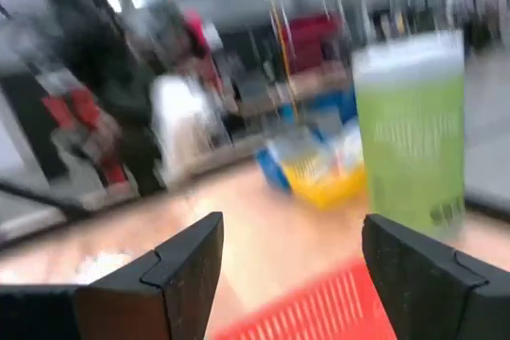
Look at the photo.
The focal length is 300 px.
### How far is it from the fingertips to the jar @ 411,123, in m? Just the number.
0.243

